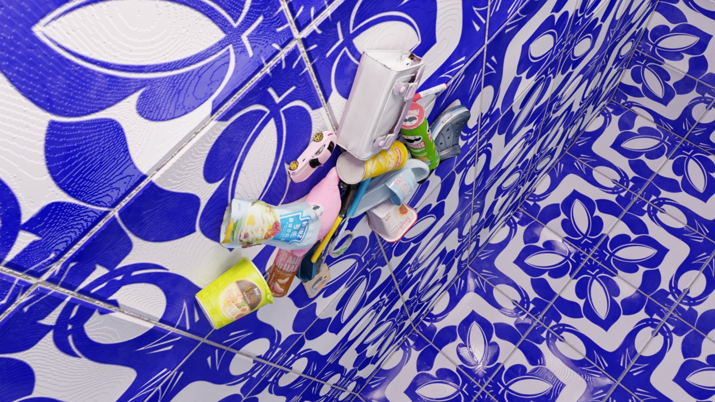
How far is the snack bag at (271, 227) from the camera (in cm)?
95.1
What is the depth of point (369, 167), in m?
1.092
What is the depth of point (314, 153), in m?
0.970
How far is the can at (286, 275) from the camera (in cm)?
115.5
